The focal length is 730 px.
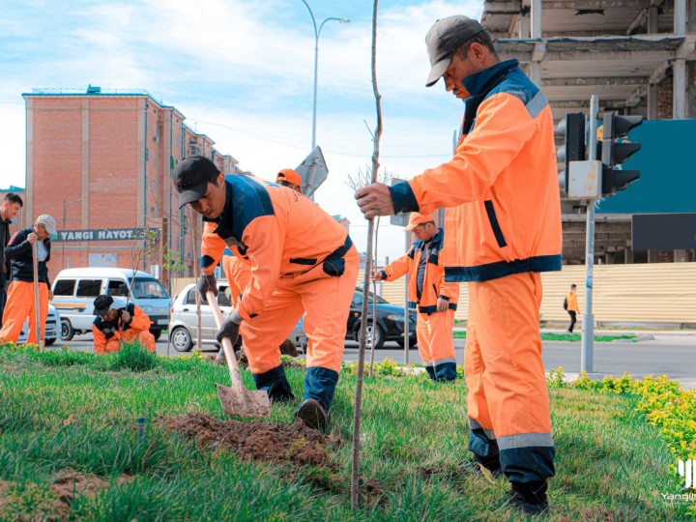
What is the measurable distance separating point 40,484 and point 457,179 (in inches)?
74.9

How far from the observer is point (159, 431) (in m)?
3.07

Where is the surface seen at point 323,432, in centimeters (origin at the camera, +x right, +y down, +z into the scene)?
(-14, 99, 420)

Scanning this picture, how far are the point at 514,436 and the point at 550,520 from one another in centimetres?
37

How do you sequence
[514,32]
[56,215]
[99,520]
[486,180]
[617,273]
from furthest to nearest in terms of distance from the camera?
[56,215] → [514,32] → [617,273] → [486,180] → [99,520]

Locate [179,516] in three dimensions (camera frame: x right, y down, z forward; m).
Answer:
(-0.54, 0.81, 2.32)

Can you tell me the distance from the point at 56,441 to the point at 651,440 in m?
3.73

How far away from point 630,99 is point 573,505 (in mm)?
33700

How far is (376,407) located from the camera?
205 inches

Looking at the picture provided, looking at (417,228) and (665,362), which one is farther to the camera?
(665,362)

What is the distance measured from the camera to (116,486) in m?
2.39

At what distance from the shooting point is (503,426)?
321 cm

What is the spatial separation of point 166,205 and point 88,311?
48.2 meters

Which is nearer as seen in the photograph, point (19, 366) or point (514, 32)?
point (19, 366)

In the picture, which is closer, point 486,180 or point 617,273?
point 486,180

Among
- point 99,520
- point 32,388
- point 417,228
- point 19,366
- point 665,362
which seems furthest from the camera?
point 665,362

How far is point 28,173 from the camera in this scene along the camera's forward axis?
62.3 m

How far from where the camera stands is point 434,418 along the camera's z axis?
500 cm

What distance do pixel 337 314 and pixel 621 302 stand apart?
24.7 m

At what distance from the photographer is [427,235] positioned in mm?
8400

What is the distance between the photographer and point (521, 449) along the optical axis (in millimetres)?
3169

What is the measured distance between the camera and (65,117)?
61.3 m

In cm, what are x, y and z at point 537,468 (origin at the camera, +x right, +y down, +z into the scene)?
(82, 90, 316)
